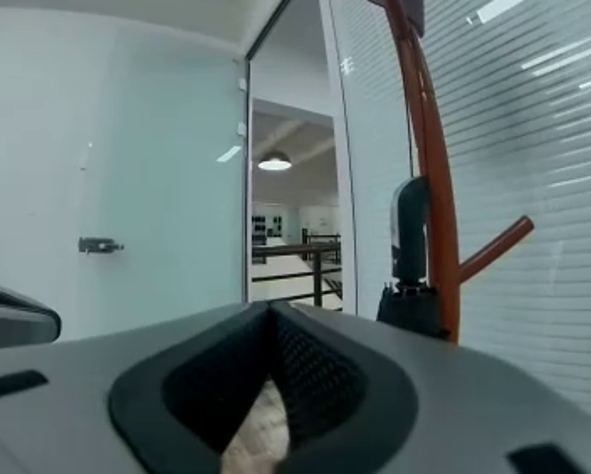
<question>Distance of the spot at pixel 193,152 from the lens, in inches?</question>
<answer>Approximately 50.6 in</answer>
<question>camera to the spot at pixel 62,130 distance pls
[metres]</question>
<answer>Approximately 0.908 m</answer>
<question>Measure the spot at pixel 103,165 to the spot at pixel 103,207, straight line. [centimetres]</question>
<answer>Approximately 21.8 cm</answer>
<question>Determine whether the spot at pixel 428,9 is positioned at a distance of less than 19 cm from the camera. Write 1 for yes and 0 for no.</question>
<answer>0</answer>
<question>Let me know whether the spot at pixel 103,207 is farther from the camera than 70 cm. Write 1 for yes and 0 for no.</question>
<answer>1</answer>
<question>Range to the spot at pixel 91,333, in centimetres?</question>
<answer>Approximately 103.0 cm</answer>
